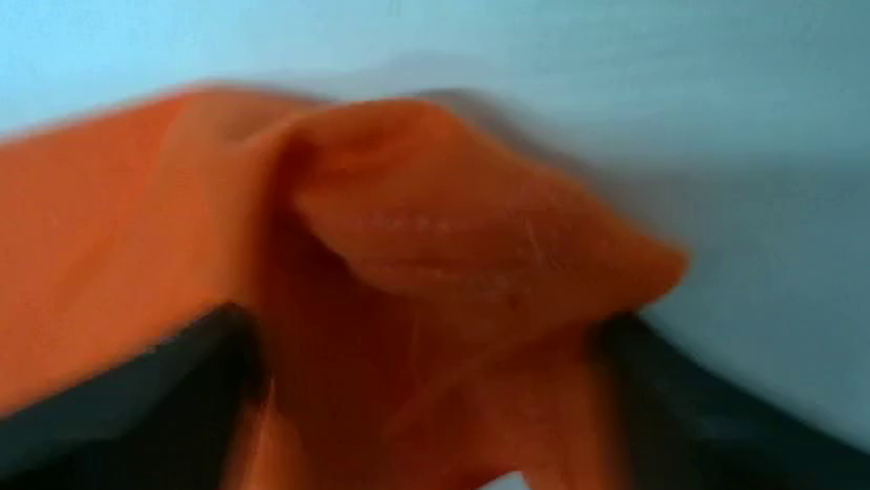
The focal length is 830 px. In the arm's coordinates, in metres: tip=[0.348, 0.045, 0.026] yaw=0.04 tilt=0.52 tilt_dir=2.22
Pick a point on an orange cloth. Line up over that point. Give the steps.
Orange cloth: pixel (427, 276)
Spot straight below the gripper: (428, 322)
Gap right in the picture ≈ 0.004 m
Gap up in the picture ≈ 0.014 m
Picture right, in the arm's axes = (cos(yaw), sin(yaw)) = (cos(0.04), sin(0.04)) = (0.999, 0.040)
Picture up, in the arm's axes = (-sin(yaw), cos(yaw)) = (-0.040, 0.999)
Move = gap right × picture right + gap up × picture up = 0.004 × (0.999, 0.040) + 0.014 × (-0.040, 0.999) = (0.003, 0.014) m
Target = tip + move = (0.348, 0.045) + (0.003, 0.014) = (0.351, 0.059) m
Distance to move = √(0.003² + 0.014²) = 0.014 m
Lined up already (within 0.02 m)? 0.014 < 0.02, so yes
